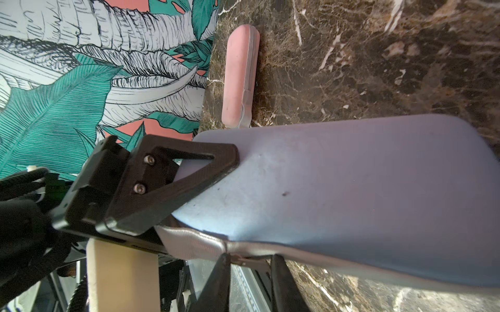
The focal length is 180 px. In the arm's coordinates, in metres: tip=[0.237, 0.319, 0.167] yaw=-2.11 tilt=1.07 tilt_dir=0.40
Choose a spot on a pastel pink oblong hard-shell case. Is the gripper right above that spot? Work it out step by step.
Pastel pink oblong hard-shell case: pixel (243, 39)
Going straight down, the gripper lands at: (248, 260)
Error right in the picture ~ -0.169 m
Error up in the picture ~ 0.272 m
Picture right, in the arm's axes = (cos(yaw), sin(yaw)) = (cos(-2.11), sin(-2.11)) = (-0.513, -0.858)
Picture up, in the arm's axes = (-sin(yaw), cos(yaw)) = (0.858, -0.513)
Move = error right * picture right + error up * picture up = -0.169 * (-0.513, -0.858) + 0.272 * (0.858, -0.513) = (0.320, 0.005) m
New position = tip + move = (0.237, 0.319) + (0.320, 0.005) = (0.557, 0.324) m
Length of the move = sqrt(0.320**2 + 0.005**2) = 0.320 m
Lined up (within 0.02 m)? 0.320 >= 0.02, so no
